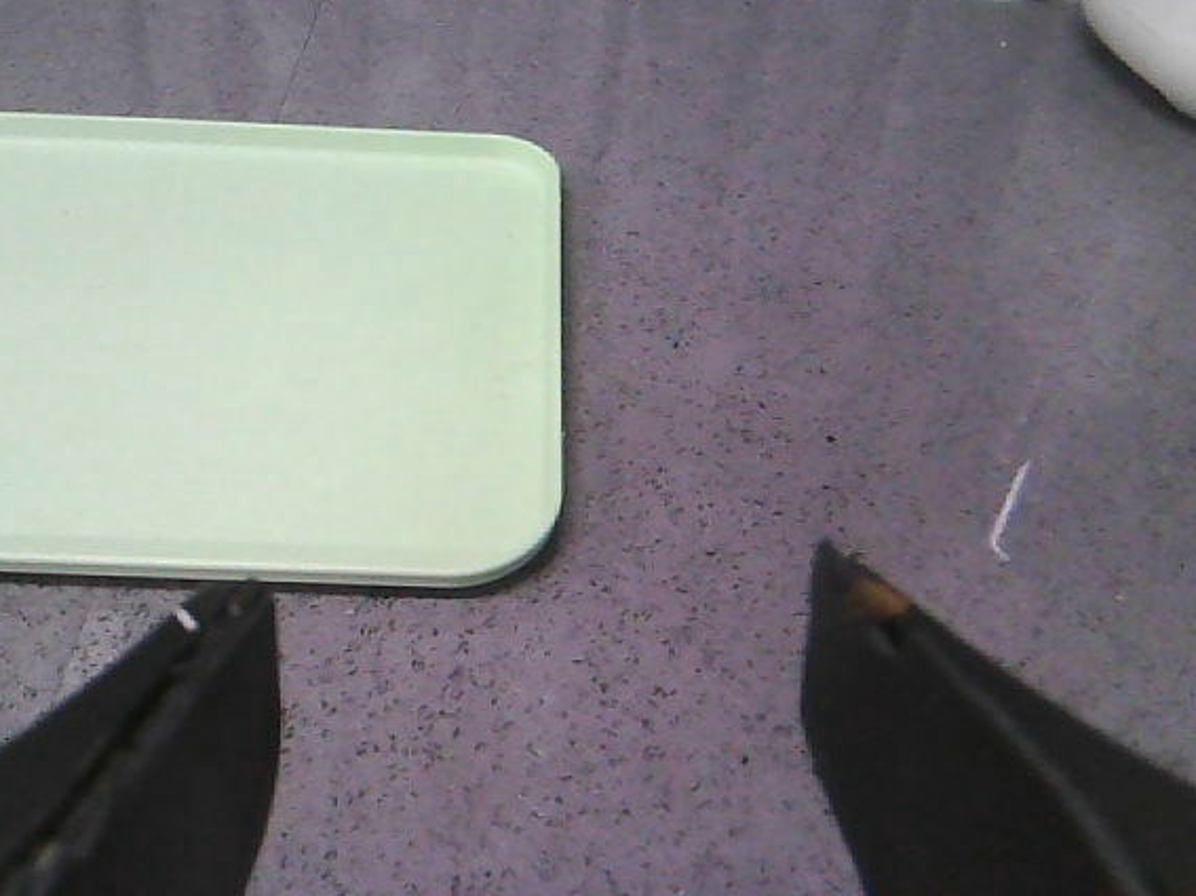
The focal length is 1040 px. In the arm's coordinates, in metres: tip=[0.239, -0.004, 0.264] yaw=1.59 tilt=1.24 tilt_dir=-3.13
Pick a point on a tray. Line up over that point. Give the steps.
Tray: at (152, 346)
Where the gripper would land: below the image
Offset right in the image ≈ -0.138 m
Offset up in the image ≈ 0.232 m
Image right, in the arm's axes = (cos(yaw), sin(yaw)) = (cos(1.59), sin(1.59)) = (-0.019, 1.000)
Image up, in the arm's axes = (-sin(yaw), cos(yaw)) = (-1.000, -0.019)
Move = offset right × image right + offset up × image up = -0.138 × (-0.019, 1.000) + 0.232 × (-1.000, -0.019) = (-0.229, -0.142) m
New position = tip + move = (0.239, -0.004) + (-0.229, -0.142) = (0.010, -0.146) m
Length of the move = √((-0.229)² + (-0.142)²) = 0.269 m
Already lined up (within 0.02 m)? 0.269 ≥ 0.02, so no
